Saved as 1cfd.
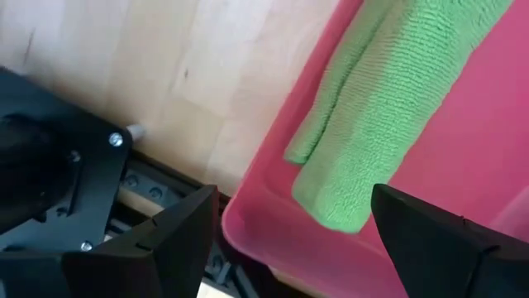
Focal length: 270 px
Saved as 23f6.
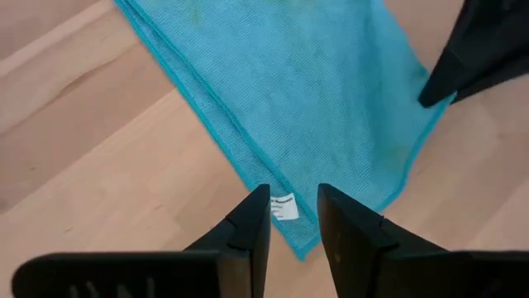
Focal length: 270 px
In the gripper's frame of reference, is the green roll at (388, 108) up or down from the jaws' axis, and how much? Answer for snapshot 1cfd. up 3.2 centimetres
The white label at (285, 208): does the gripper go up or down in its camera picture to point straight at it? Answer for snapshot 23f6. down
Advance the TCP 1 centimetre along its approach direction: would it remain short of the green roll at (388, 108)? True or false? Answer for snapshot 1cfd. true
